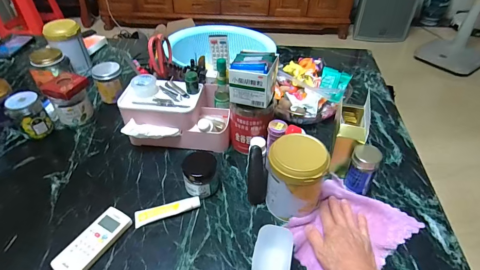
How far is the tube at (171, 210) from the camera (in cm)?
58.7
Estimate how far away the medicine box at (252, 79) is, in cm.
60.9
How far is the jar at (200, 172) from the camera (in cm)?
60.9
